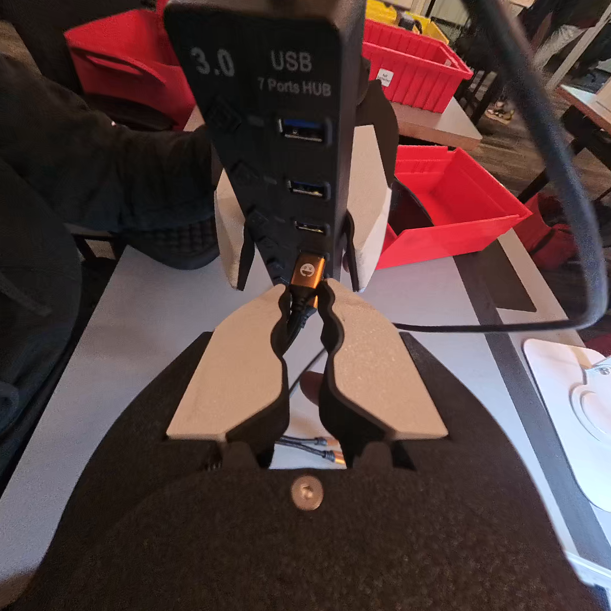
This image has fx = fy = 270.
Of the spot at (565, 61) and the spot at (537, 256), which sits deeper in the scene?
the spot at (565, 61)
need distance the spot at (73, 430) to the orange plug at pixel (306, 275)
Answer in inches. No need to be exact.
12 inches
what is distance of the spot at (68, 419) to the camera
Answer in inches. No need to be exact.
11 inches
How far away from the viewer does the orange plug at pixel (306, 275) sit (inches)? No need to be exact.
5 inches
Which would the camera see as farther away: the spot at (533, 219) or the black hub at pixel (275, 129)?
the spot at (533, 219)
